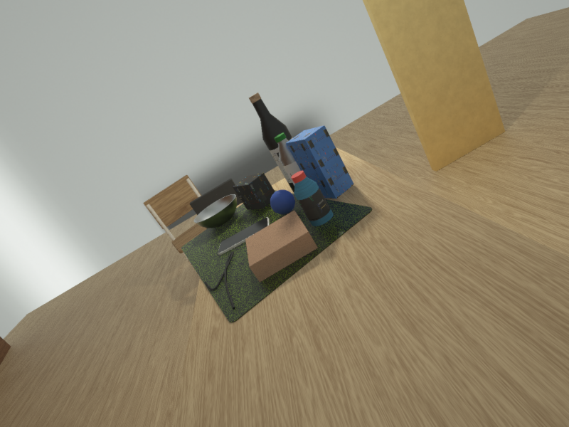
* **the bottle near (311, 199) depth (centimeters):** 75.7
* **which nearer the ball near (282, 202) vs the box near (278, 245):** box
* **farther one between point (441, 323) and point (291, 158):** point (291, 158)
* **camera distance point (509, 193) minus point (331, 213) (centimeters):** 117.7
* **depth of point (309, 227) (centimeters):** 80.1
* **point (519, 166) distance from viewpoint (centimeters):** 213.1
